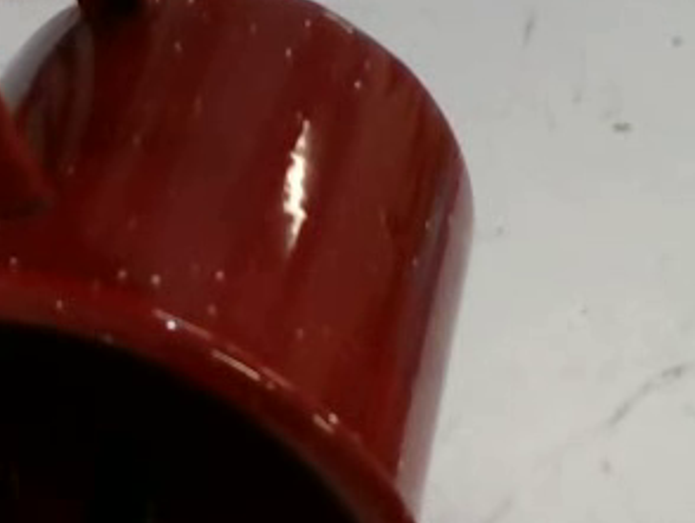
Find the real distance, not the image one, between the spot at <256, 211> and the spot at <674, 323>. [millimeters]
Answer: 201 millimeters
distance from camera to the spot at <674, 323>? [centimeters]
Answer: 36.2 centimeters
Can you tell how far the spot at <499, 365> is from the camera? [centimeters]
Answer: 34.3 centimeters
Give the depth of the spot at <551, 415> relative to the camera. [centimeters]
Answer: 33.6 centimeters
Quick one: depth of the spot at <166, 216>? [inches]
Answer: 7.0 inches
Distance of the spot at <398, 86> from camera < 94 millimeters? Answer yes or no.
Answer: no
